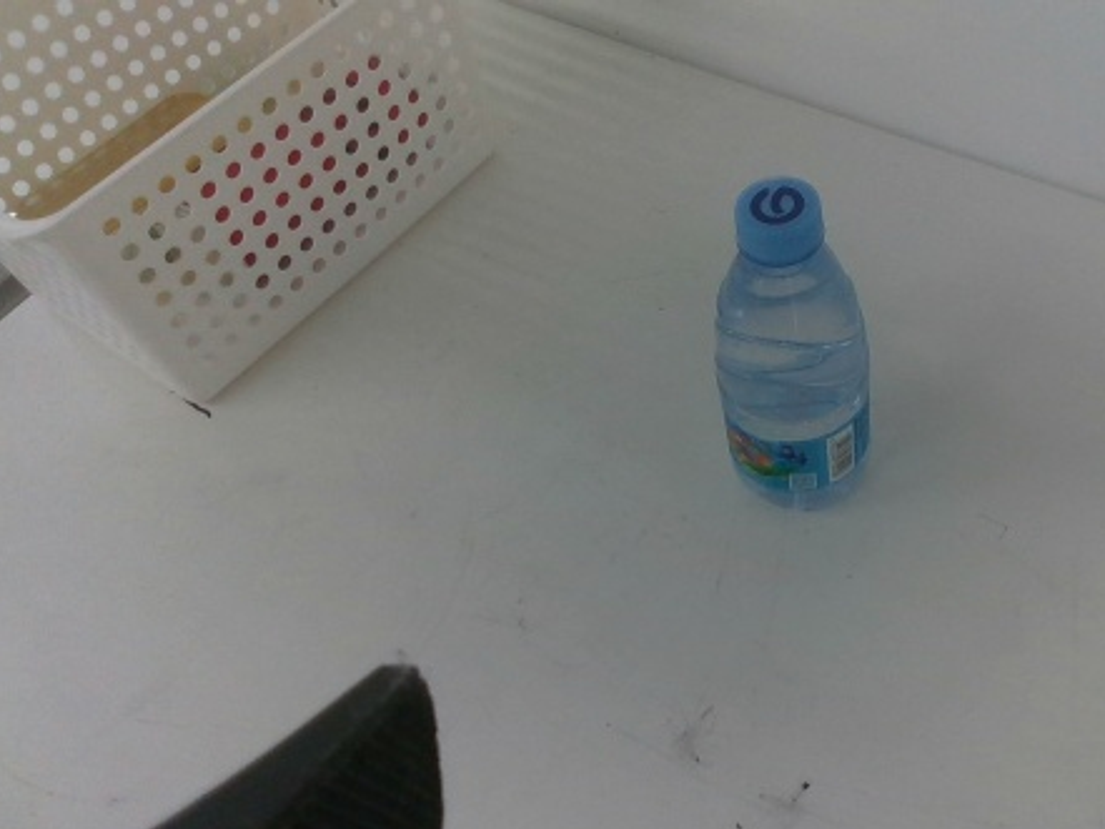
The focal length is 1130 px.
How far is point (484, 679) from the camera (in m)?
0.490
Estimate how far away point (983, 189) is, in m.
0.643
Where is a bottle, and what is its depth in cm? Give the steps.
Location: (788, 324)
Edge pixels: (717, 343), (865, 343)
Size in pixels = 865 - 717 = 148 px
True size ≈ 6.0 cm
Distance = focal length · true size / size in pixels = 1130 · 6.0 / 148 = 45.8 cm
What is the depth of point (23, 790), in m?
0.479
